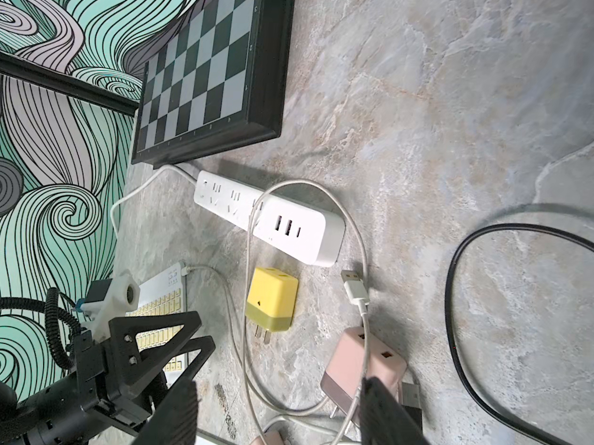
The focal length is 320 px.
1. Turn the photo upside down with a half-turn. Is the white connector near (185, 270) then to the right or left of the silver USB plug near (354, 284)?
right
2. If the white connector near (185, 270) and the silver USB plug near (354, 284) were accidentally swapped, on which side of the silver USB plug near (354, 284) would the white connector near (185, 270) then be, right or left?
right
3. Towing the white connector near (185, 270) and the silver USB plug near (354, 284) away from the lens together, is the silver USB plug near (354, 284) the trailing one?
yes
